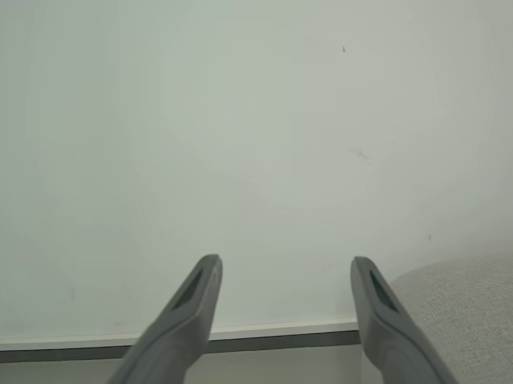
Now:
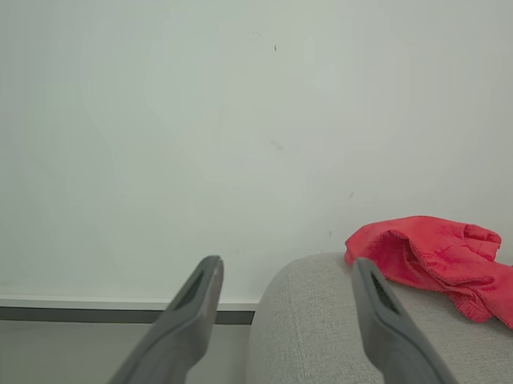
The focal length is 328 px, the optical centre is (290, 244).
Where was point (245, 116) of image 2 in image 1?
[321, 128]
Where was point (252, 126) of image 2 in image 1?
[330, 137]
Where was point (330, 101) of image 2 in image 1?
[412, 92]
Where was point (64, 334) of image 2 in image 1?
hidden
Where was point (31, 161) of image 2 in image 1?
[129, 209]
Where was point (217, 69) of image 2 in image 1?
[288, 86]
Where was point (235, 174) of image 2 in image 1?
[318, 190]
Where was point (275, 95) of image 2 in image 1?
[351, 99]
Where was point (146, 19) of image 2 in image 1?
[213, 53]
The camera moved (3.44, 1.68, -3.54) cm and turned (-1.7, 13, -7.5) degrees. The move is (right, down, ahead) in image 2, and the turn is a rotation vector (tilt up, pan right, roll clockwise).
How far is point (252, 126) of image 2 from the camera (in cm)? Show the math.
In image 1: (330, 137)
Lens distortion: small
With the camera's turn undone = (330, 137) rotated by (1.7, -13, 7.5) degrees = (270, 128)
Shift in x = 270 - 252 = 18 px
Pixels from centre = 270 - 290 = -20 px
Depth = (focal length × move right - pixels from centre × move ahead) / shift = (328 × 3.44 - (-20) × (-3.54)) / 18 = (1128.32 - 70.8) / 18 = 1057.52 / 18 = 58.8 cm
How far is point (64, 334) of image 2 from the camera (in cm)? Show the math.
In image 1: hidden, so can't triangulate
Estimated depth ≈ 71.8 cm
